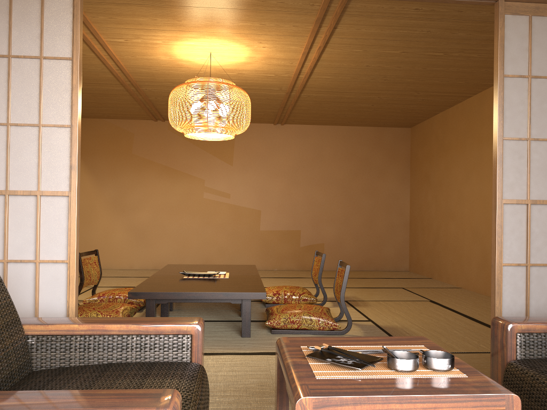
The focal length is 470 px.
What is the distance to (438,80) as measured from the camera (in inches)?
213

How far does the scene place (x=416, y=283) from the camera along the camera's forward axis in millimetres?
6725

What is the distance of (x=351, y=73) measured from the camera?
5198mm

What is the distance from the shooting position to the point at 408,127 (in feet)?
27.1

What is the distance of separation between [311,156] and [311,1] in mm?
4694

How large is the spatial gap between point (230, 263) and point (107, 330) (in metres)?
6.37

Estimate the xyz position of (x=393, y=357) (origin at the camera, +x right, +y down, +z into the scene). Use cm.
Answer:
(32, 38, 126)

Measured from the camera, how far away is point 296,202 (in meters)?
8.10

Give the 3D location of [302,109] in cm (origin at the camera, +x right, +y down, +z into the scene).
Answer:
(42, -155, 695)

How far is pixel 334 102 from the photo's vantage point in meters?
6.53

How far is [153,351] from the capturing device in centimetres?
167

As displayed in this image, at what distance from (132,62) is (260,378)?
367 cm

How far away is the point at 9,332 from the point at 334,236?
691 centimetres

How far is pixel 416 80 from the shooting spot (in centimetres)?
542

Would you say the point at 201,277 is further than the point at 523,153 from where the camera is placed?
Yes

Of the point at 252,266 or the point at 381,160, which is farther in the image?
the point at 381,160

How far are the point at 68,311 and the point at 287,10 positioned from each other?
274cm

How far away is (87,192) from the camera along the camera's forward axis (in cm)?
783

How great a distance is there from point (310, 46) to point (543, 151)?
2170 millimetres

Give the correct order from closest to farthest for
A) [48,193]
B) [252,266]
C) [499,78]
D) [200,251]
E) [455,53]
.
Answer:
[48,193] → [499,78] → [455,53] → [252,266] → [200,251]

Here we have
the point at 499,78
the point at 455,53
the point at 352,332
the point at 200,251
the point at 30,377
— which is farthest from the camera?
the point at 200,251

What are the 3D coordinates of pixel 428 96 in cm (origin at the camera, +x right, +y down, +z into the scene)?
(201, -153, 615)
